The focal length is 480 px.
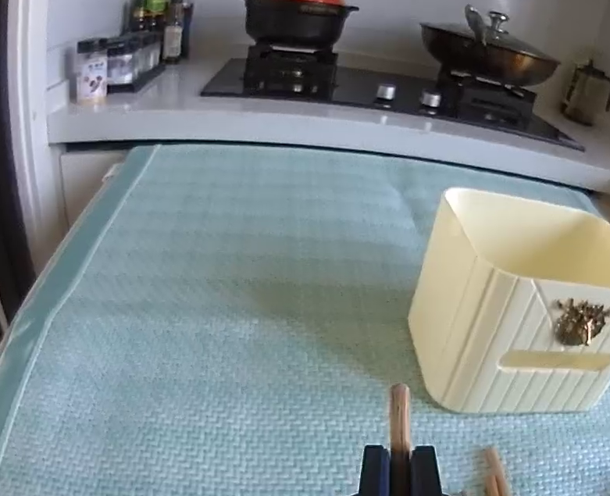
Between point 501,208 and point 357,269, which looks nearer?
point 501,208

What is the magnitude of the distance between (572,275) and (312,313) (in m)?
0.24

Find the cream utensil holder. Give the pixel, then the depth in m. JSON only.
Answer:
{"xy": [536, 299], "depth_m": 0.267}

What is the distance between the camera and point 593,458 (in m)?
0.28

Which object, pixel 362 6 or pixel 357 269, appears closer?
pixel 357 269

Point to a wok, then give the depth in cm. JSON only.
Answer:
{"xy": [489, 53], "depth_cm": 85.6}

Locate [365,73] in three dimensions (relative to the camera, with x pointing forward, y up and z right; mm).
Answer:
(1134, 435, 131)

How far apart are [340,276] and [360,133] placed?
35.6 cm

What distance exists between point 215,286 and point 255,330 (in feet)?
0.23

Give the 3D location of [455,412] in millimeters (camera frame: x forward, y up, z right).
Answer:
(323, -118, 108)

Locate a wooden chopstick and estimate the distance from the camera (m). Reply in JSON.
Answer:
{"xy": [399, 416], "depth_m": 0.136}

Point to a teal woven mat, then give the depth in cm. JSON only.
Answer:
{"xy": [212, 322], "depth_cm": 39.1}

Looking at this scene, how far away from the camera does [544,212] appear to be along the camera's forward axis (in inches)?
14.65

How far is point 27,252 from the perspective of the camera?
29.46 inches

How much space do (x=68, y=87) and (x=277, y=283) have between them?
601 millimetres

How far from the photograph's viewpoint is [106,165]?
2.501 ft

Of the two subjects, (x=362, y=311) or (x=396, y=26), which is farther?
(x=396, y=26)

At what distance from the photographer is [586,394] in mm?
317

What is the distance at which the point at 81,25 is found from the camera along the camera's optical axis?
770mm

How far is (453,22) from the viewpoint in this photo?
1.18m

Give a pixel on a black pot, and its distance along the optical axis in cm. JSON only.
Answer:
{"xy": [299, 14], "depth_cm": 86.9}

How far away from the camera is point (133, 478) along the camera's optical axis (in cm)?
26.0
